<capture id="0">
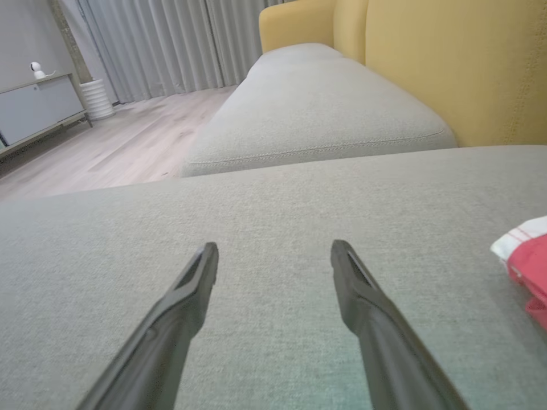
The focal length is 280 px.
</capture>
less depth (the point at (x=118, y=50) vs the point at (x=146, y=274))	point at (x=146, y=274)
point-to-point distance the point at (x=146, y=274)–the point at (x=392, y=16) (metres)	1.084
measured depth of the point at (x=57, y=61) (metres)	2.681
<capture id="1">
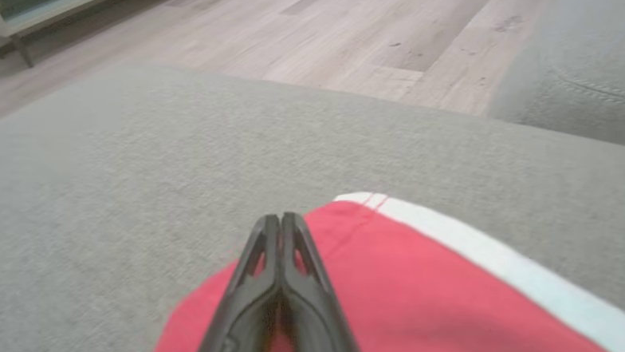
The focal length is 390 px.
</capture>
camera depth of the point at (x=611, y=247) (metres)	0.164
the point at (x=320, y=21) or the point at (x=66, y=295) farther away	point at (x=320, y=21)
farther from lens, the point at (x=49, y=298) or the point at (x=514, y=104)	point at (x=514, y=104)
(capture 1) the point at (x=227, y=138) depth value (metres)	0.264
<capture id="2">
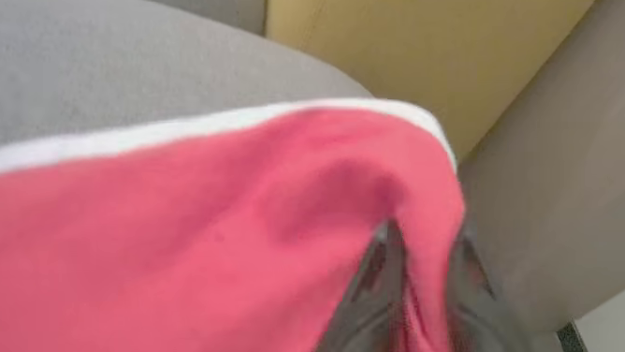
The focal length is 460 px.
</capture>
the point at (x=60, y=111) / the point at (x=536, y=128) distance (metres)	0.485
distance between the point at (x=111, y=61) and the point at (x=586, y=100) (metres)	0.452
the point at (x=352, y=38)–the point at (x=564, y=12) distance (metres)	0.226
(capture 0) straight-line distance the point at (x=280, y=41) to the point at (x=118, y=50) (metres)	2.086
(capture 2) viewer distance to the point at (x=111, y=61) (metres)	0.313
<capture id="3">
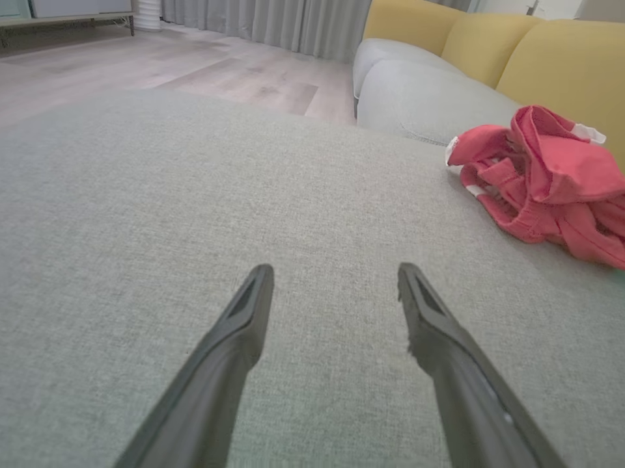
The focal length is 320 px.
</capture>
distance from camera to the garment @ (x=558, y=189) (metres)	0.206
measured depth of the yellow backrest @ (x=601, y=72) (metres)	0.840
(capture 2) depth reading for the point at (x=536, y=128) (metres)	0.539
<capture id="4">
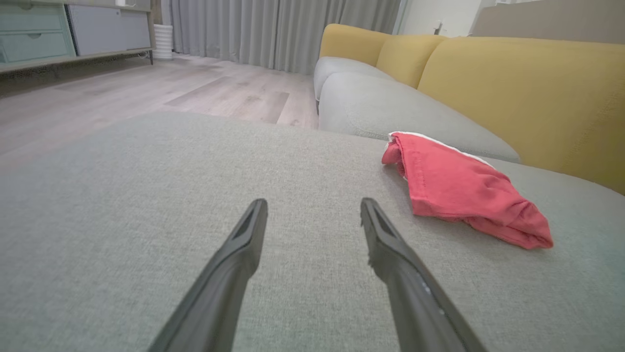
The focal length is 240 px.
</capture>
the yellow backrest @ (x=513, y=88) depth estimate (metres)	0.814
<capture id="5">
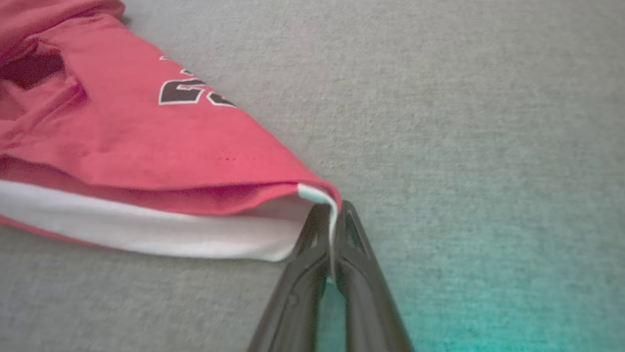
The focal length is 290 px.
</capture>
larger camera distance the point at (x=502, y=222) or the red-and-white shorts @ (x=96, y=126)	red-and-white shorts @ (x=96, y=126)
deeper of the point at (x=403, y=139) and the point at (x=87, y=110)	point at (x=87, y=110)
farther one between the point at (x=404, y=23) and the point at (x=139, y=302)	point at (x=404, y=23)
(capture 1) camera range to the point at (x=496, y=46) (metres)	1.152
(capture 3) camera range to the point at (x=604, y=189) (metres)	0.203
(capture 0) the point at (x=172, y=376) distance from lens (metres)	0.066
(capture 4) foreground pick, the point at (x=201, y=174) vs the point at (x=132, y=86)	point at (x=201, y=174)
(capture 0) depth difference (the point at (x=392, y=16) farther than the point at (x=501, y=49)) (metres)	0.494
